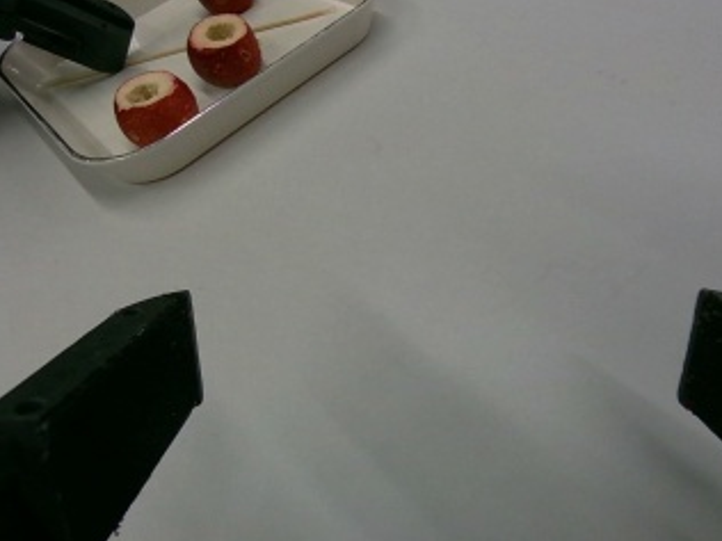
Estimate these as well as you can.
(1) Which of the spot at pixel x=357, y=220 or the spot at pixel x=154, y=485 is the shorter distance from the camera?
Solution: The spot at pixel x=154, y=485 is nearer.
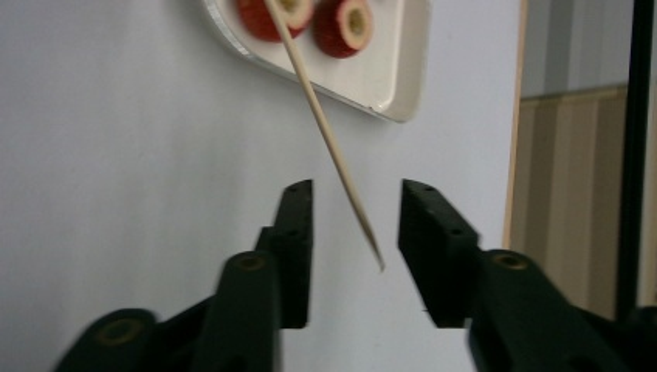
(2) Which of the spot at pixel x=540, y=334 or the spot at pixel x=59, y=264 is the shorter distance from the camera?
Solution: The spot at pixel x=540, y=334 is nearer.
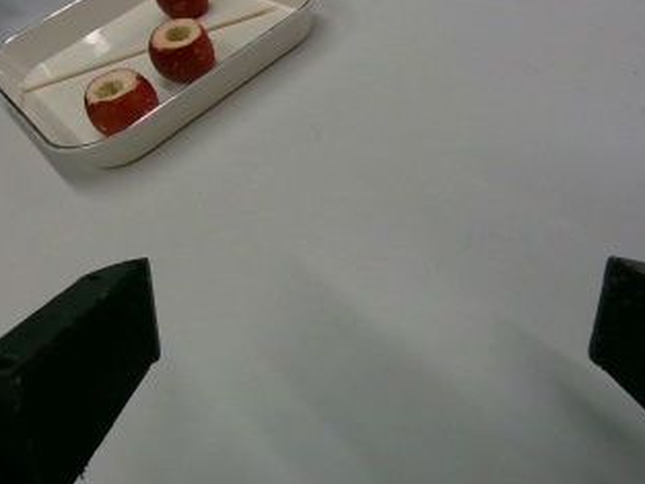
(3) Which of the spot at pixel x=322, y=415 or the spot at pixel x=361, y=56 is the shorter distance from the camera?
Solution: The spot at pixel x=322, y=415 is nearer.
